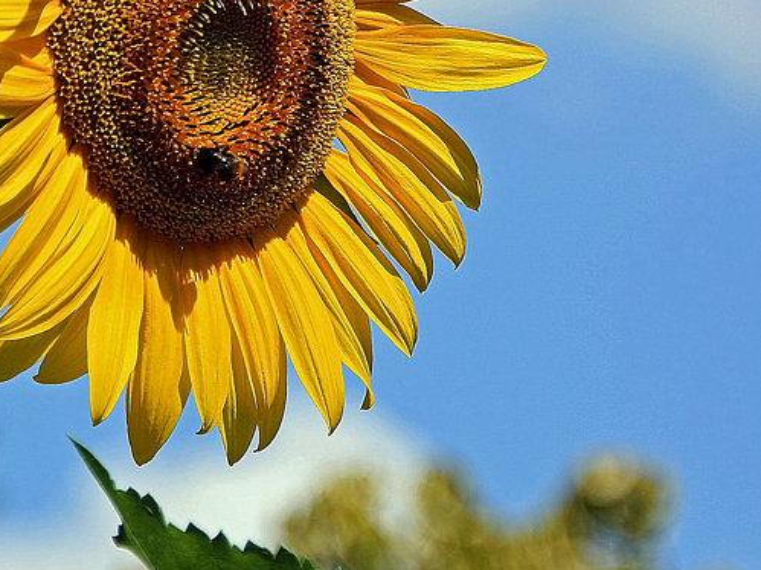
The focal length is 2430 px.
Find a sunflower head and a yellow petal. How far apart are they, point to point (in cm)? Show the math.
Sunflower head: pixel (205, 48), depth ≈ 66.2 cm
Yellow petal: pixel (157, 357), depth ≈ 62.6 cm
Difference across the image ≈ 8.1 cm
Depth difference = 66.2 − 62.6 = 3.6 cm
Distance = √(difference across the image² + depth difference²) = √(8.1² + 3.6²) = 8.9 cm
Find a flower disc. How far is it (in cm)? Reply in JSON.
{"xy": [205, 48], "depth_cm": 66.2}
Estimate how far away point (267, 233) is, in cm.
66.0
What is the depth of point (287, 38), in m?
0.663
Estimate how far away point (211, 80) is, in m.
0.659
